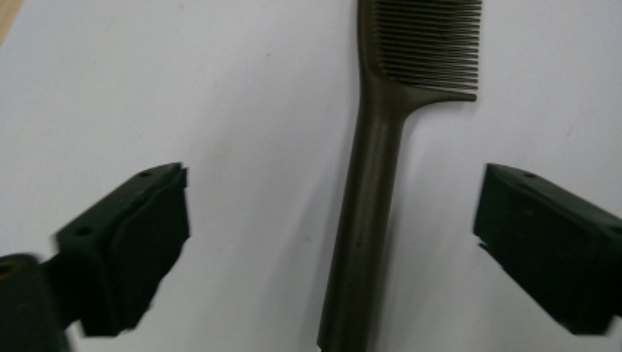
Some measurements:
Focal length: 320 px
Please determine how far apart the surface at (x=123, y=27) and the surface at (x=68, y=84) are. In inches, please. 1.8 inches
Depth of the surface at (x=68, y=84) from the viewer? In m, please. 0.177 metres
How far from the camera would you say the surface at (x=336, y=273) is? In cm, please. 12.4 centimetres
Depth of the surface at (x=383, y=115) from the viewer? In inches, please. 5.0 inches
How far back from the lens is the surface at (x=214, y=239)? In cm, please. 14.7 centimetres
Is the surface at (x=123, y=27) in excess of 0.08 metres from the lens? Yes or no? yes
